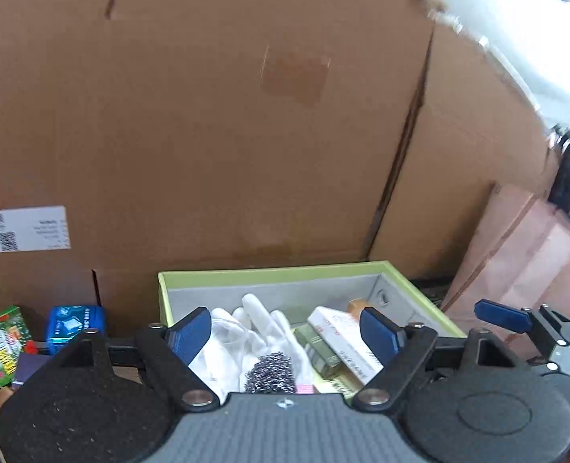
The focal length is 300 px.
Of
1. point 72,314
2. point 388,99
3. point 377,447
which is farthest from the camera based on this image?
point 388,99

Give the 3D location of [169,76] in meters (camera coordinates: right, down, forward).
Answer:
(-0.087, -0.117, 0.189)

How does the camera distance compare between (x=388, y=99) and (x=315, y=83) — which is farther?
(x=388, y=99)

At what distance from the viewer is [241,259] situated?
0.30m

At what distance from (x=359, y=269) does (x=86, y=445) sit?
0.34m

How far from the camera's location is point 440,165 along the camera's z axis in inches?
14.74

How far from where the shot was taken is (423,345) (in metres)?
0.08

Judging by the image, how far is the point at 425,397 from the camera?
0.05 meters

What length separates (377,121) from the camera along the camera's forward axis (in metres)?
0.30

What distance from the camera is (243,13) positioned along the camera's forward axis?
7.37 inches

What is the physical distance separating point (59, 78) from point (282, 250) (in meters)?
0.28

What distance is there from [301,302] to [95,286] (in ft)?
0.74

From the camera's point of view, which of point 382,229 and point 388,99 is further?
point 382,229

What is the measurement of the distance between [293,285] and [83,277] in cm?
21.8

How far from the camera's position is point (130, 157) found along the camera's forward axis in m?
0.20

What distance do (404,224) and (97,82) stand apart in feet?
1.31

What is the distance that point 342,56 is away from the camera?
245 mm

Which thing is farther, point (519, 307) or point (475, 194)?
point (475, 194)

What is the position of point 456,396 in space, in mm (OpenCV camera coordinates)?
(39, 37, 51)

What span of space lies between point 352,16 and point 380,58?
5.8 cm

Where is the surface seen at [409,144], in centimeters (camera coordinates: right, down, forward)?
(15.4, -10.9, 33.4)

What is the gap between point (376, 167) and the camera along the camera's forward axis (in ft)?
1.10

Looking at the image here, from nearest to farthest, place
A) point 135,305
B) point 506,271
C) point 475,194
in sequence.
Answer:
point 135,305
point 506,271
point 475,194
